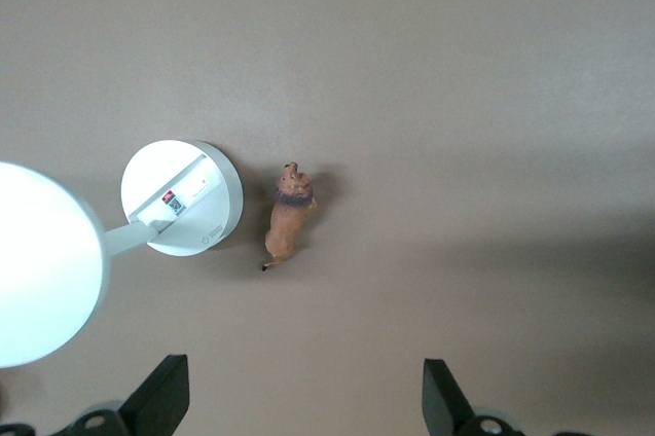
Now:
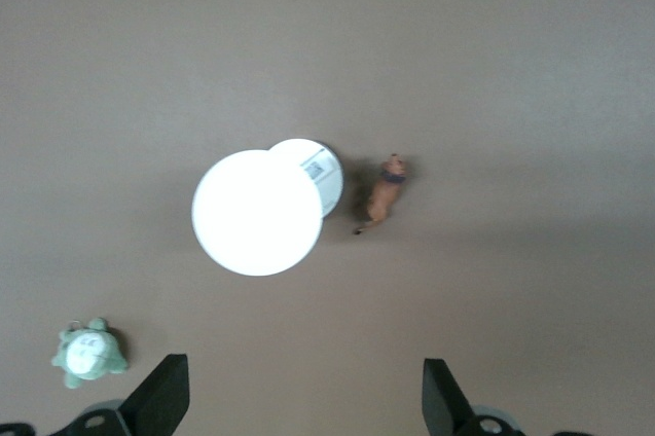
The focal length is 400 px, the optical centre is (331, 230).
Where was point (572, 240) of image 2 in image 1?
[564, 286]
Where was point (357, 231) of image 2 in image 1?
[263, 267]
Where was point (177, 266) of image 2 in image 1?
hidden
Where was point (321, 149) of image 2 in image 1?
[201, 156]
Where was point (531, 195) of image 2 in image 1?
[503, 223]
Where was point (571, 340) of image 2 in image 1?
[561, 423]
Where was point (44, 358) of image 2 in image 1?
out of view
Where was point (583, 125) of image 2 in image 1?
[582, 122]
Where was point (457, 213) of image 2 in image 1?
[398, 244]
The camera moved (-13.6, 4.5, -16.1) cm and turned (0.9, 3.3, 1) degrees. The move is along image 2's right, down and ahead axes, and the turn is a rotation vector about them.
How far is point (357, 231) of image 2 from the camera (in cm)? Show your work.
In image 1: (263, 267)
Lens distortion: small
Corrected for the turn = (263, 267) rotated by (-0.9, -3.3, -1) degrees = (240, 275)
Disparity in x = 240 - 357 = -117 px
Pixels from centre = 240 - 331 = -91 px
Depth = (focal length * move right - pixels from centre * move ahead) / disparity = (400 * (-13.6) - (-91) * (-16.1)) / (-117) = (-5440 - 1465.1) / (-117) = -6905.1 / (-117) = 59.0 cm
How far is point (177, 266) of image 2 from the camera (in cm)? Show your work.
In image 1: hidden, so can't triangulate
Depth: about 63.2 cm
